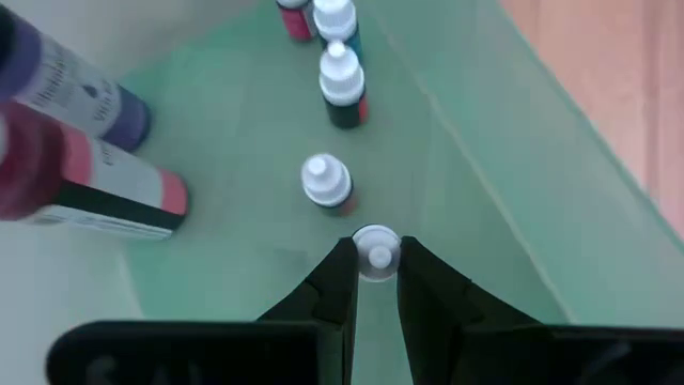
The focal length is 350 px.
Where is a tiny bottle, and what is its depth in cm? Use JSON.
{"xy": [340, 79], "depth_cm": 12.8}
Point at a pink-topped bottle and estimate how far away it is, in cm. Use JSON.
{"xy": [75, 182], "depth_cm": 10.5}
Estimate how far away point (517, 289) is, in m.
0.14
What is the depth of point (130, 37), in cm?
19.8
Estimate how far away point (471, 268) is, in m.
0.15
